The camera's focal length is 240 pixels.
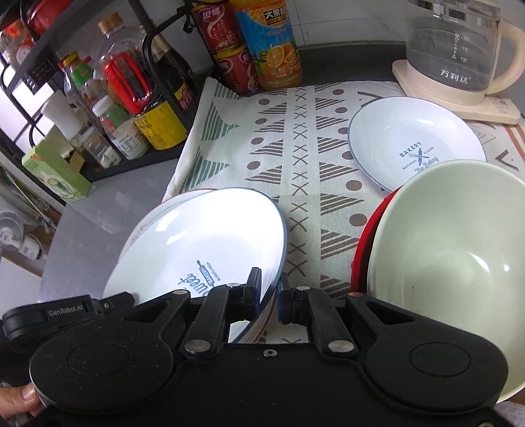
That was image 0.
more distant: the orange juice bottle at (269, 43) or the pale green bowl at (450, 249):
the orange juice bottle
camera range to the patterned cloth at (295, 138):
31 cm
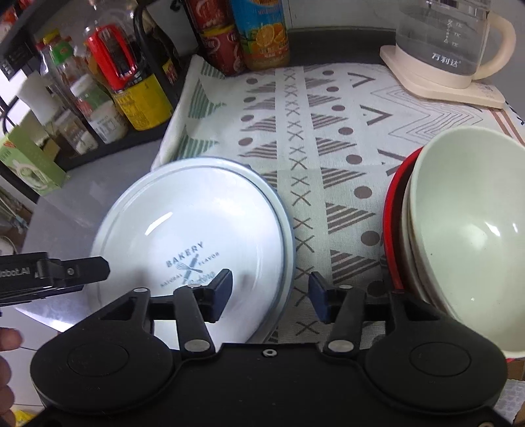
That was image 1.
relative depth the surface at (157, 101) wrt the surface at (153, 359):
22 cm
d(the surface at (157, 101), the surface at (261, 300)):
28 cm
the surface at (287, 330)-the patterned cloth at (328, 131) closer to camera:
the surface at (287, 330)
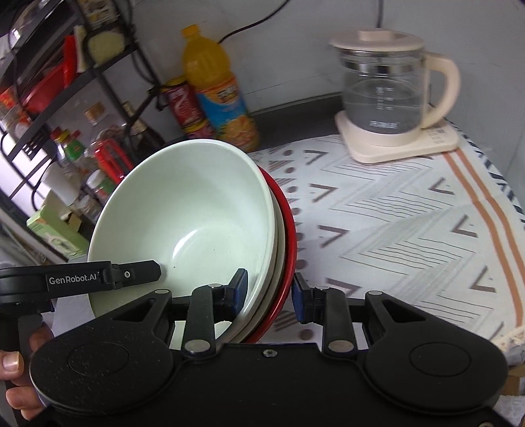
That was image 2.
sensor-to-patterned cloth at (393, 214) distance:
31 cm
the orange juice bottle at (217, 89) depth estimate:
36 cm
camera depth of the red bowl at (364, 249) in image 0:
14 cm
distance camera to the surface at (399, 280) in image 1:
11 cm
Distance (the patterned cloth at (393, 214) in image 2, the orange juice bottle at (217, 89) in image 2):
34 cm
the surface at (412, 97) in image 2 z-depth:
28 cm
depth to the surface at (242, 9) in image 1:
25 cm
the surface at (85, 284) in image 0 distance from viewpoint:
29 cm
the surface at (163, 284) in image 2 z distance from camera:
19 cm
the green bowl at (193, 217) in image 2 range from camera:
20 cm
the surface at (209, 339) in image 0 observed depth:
6 cm
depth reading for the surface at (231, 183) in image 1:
20 cm
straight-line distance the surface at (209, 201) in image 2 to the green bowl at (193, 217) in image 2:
2 cm
